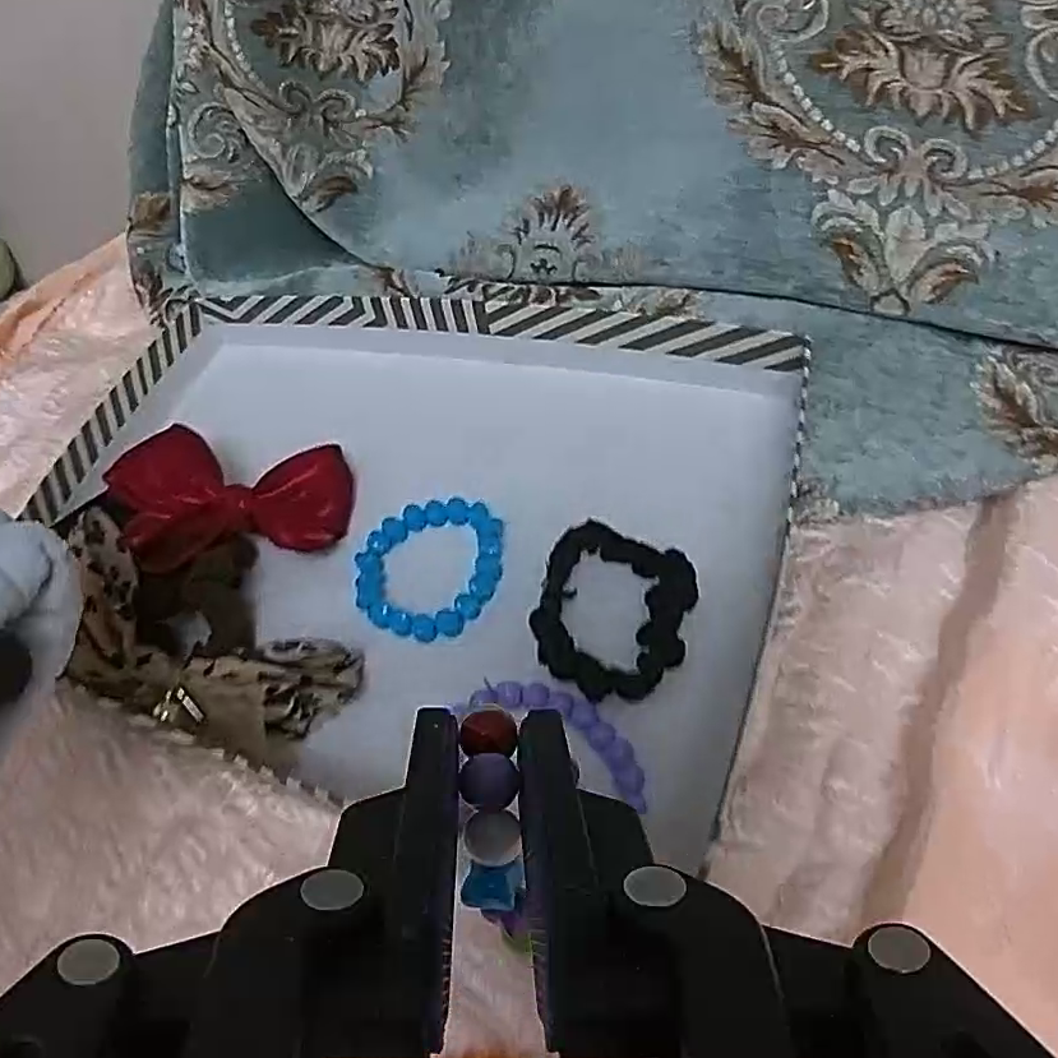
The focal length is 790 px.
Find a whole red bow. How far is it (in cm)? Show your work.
Location: (235, 499)
Edge pixels: (121, 507), (352, 473)
Apparent size = sqrt((352 - 121)^2 + (507 - 473)^2) = 233 px
True size: about 10.0 cm
Depth = focal length * true size / apparent size = 790 * 10.0 / 233 = 33.9 cm
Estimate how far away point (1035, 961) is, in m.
0.16
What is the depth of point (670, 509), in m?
0.30
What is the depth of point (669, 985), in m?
0.06
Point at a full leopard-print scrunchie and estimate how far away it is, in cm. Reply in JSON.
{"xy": [222, 665], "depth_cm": 27.5}
